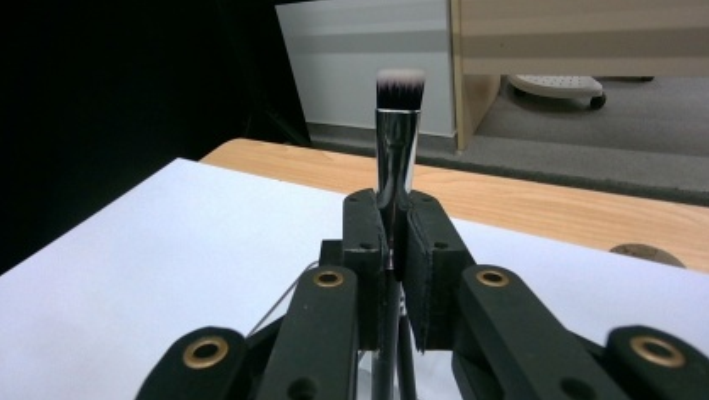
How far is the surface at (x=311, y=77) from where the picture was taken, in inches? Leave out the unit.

62.1

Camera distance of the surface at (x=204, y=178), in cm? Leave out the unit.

46.5

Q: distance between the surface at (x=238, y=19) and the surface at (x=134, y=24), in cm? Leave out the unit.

32.8

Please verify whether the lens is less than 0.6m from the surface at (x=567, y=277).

yes

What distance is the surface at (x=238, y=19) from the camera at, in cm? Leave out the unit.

129.4

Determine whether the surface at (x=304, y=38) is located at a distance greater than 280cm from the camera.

no

